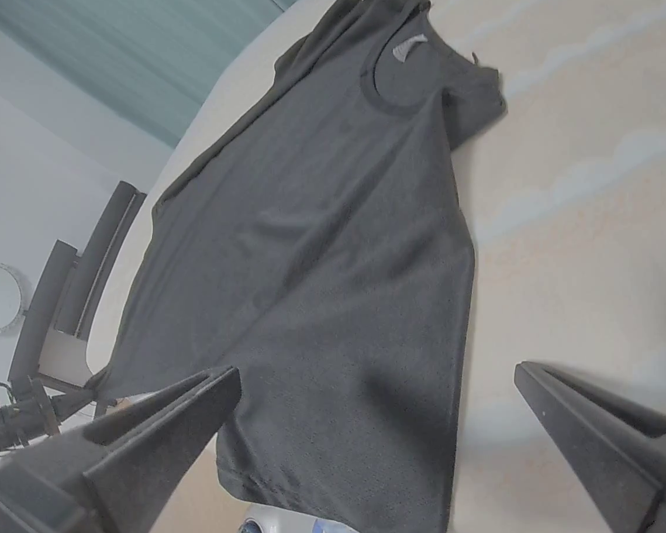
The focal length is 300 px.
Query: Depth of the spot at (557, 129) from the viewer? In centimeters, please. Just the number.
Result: 10.2
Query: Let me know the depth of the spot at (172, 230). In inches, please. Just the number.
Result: 18.2
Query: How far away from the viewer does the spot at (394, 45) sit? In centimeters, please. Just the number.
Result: 22.2
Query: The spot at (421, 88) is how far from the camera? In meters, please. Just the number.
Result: 0.174
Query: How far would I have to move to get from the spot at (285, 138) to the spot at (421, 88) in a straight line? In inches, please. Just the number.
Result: 6.4
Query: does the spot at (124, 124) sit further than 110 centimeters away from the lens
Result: yep
